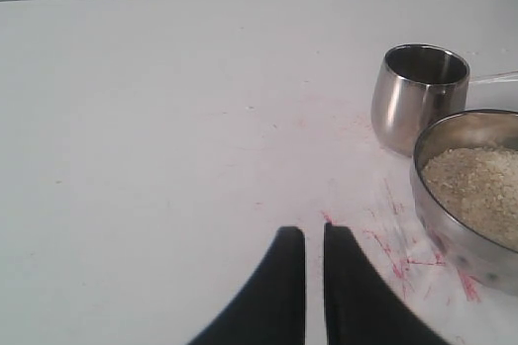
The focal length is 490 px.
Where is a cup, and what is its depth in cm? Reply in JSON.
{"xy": [418, 99], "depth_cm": 42.7}
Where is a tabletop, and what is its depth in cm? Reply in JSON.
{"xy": [139, 114], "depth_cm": 50.5}
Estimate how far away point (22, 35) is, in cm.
62.5
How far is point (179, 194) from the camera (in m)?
0.42
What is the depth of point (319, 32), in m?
0.67
